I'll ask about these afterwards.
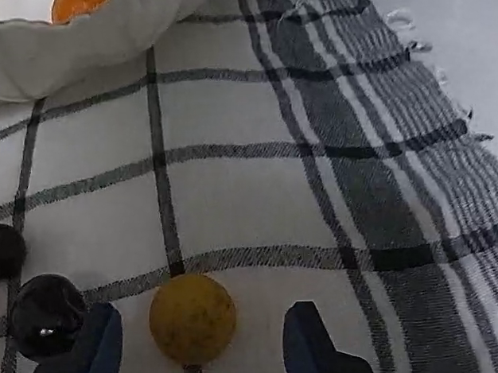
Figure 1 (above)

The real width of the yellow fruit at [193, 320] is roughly 1.1 inches.
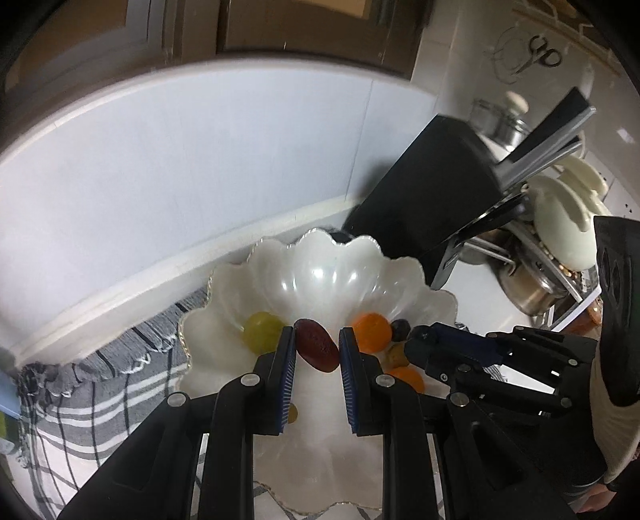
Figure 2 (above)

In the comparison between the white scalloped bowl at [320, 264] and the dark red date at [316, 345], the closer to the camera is the dark red date.
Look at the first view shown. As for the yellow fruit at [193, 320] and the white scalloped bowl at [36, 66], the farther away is the white scalloped bowl.
